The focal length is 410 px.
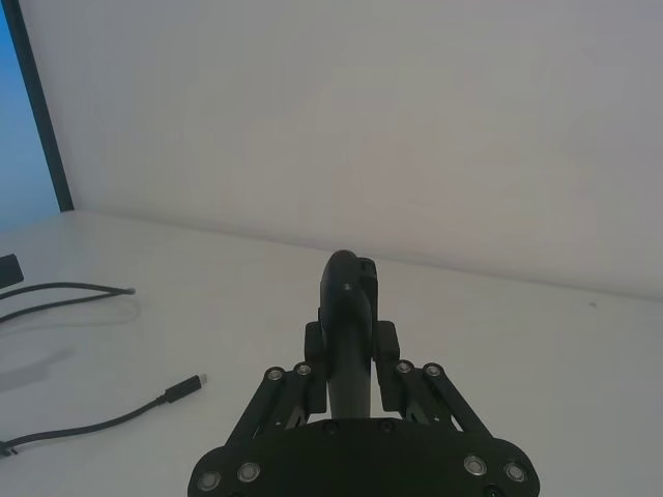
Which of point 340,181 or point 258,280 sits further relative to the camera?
point 340,181

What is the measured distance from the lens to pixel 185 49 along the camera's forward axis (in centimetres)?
55.2

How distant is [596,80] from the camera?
1.393 ft

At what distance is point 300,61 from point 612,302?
479mm

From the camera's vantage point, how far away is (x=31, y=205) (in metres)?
0.703

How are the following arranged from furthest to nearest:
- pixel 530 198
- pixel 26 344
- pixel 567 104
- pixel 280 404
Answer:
pixel 530 198 → pixel 567 104 → pixel 26 344 → pixel 280 404

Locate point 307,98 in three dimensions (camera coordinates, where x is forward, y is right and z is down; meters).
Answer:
(0.530, -0.032, -0.195)

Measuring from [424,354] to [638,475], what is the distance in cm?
17.4

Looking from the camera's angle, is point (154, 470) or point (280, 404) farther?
point (154, 470)

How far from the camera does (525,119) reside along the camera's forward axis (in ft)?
1.514

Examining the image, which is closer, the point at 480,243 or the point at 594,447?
the point at 594,447

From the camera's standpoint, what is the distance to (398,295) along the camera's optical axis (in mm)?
482

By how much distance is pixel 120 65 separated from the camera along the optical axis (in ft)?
1.951

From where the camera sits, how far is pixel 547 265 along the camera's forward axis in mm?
523

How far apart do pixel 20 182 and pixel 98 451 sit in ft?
1.936

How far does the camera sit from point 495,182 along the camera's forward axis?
1.642 feet

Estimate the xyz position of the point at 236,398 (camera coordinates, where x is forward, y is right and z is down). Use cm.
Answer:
(33.7, -7.9, 12.4)

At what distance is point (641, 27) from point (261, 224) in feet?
1.669

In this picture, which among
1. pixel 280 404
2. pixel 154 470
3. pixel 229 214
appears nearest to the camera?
pixel 280 404

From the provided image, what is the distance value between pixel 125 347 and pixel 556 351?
1.376 feet

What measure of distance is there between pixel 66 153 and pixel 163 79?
25.7 cm

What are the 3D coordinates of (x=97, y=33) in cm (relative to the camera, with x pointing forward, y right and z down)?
(58.4, -33.9, -31.2)

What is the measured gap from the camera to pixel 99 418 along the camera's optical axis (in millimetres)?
317
